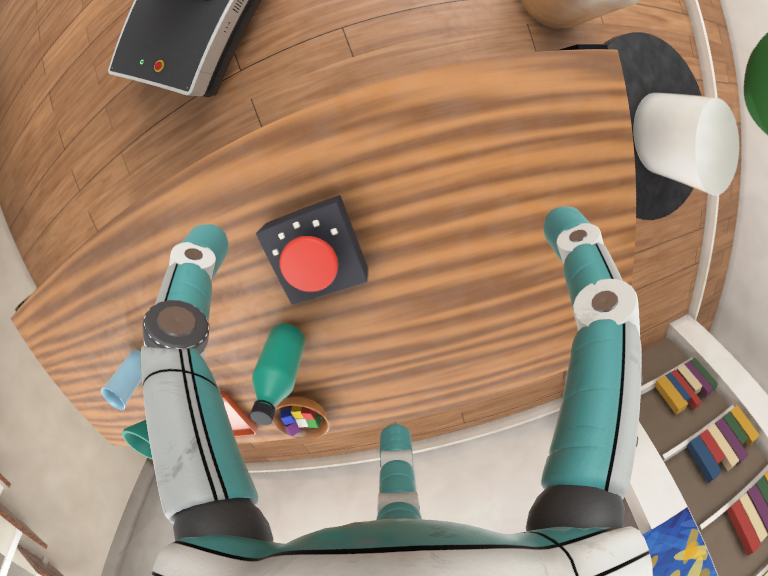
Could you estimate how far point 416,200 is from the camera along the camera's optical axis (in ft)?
1.403

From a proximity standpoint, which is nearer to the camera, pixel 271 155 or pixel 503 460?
pixel 271 155

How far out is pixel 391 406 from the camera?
0.633 metres

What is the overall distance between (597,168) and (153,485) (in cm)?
424.9

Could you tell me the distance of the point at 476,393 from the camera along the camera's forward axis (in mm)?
624

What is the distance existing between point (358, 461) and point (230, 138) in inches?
86.97

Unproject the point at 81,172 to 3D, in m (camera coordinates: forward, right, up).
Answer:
(1.095, -1.672, 0.638)

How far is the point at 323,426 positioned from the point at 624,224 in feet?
2.330

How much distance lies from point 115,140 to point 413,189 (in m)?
1.629

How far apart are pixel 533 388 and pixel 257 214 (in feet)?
6.773

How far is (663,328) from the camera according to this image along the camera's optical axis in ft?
5.706

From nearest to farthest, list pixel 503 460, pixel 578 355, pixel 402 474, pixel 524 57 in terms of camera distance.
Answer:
1. pixel 578 355
2. pixel 402 474
3. pixel 524 57
4. pixel 503 460

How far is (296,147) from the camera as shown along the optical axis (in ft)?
1.265

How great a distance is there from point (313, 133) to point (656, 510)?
6.478 feet

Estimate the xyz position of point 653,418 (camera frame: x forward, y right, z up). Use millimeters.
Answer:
(1335, 1662, -805)

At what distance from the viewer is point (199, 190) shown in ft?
1.326

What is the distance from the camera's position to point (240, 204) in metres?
0.420

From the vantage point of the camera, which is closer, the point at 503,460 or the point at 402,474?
the point at 402,474

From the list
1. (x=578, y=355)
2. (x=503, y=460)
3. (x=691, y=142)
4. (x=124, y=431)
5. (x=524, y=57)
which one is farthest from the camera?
(x=503, y=460)

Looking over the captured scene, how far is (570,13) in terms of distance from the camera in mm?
704

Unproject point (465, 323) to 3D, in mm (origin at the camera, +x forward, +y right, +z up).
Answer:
(533, 141, -61)

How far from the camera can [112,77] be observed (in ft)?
2.914

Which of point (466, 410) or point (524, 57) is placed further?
point (466, 410)
